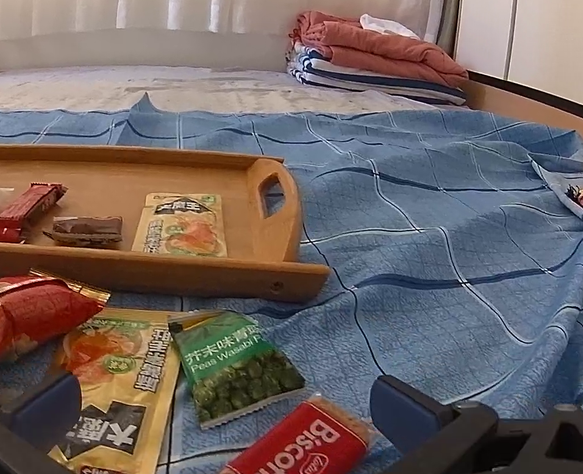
depth reading for the point at column 430, row 89 - 137 cm
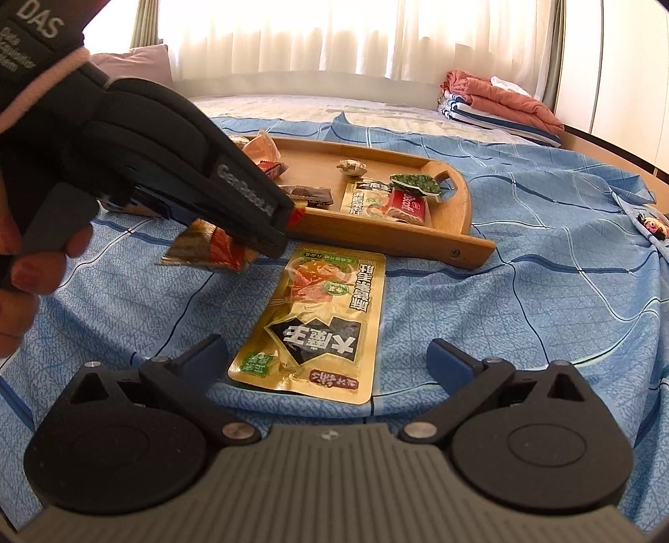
depth reading for the point at column 103, row 295 - 16 cm
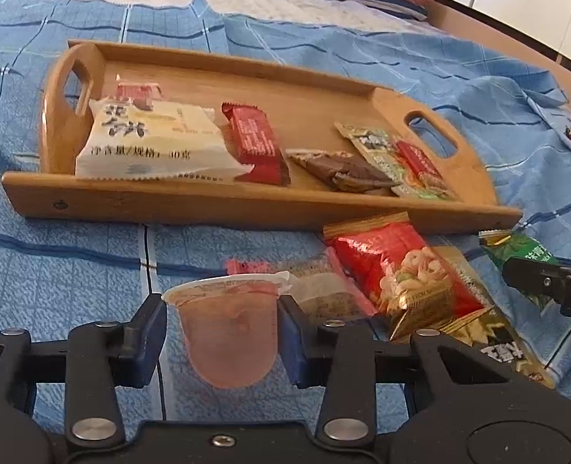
depth reading for the point at column 44, row 398 - 13 cm
